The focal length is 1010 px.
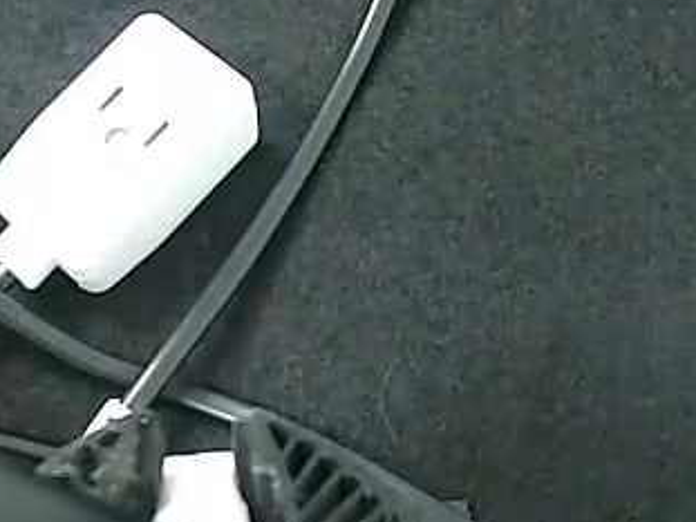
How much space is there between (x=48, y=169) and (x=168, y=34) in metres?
0.035

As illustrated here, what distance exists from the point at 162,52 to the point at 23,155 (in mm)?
33

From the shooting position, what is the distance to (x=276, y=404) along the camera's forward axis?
191 mm

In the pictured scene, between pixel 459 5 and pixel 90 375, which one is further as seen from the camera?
pixel 459 5

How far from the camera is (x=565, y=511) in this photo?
185mm

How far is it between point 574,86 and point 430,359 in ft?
0.214

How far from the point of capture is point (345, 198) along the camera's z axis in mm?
205

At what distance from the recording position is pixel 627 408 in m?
0.191

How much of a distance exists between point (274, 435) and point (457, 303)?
79mm

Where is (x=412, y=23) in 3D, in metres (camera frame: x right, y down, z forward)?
(0.013, -0.050, 0.219)

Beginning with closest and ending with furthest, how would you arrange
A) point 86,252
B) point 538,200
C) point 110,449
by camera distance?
point 110,449, point 86,252, point 538,200

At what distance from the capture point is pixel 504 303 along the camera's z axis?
0.198m

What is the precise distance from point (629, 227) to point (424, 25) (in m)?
0.060

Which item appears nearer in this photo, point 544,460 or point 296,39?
point 544,460

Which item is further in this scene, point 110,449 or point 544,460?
point 544,460

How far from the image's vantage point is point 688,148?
209mm

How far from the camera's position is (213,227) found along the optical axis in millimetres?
203

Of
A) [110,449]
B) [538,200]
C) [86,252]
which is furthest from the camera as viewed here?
[538,200]

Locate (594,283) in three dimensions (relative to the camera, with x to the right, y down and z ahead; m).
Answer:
(0.047, 0.004, 0.199)

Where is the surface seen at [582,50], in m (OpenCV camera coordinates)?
(0.048, -0.043, 0.217)

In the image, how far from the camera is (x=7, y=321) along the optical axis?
0.623 ft

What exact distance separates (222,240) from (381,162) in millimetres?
36

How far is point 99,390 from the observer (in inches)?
7.54
